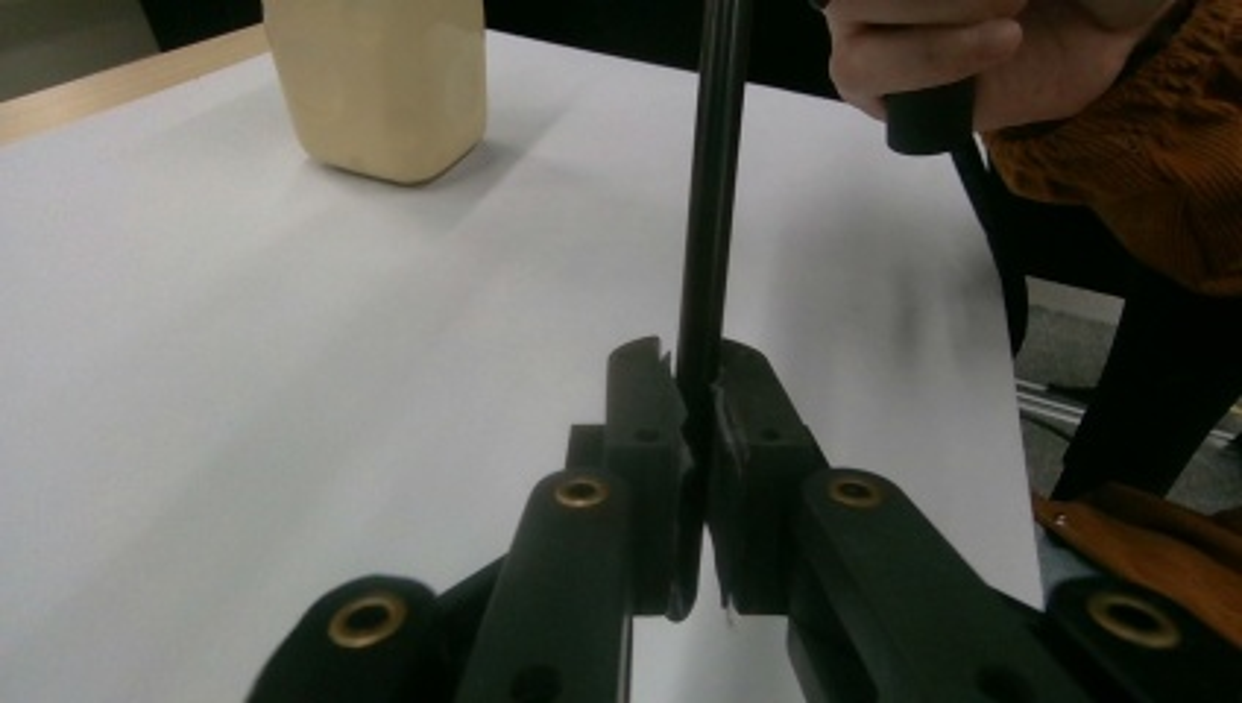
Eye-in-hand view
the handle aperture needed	2 centimeters
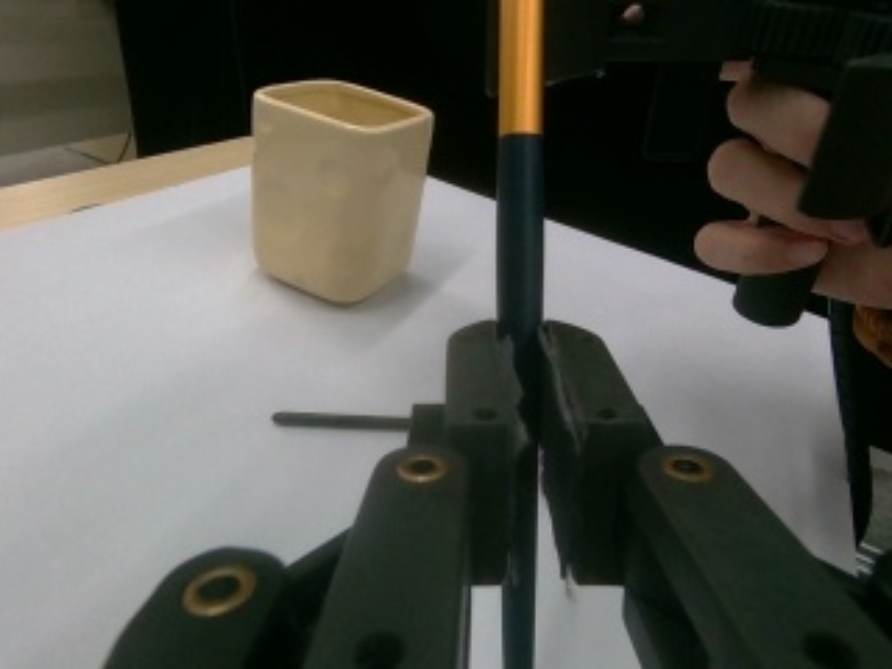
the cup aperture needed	9 centimeters
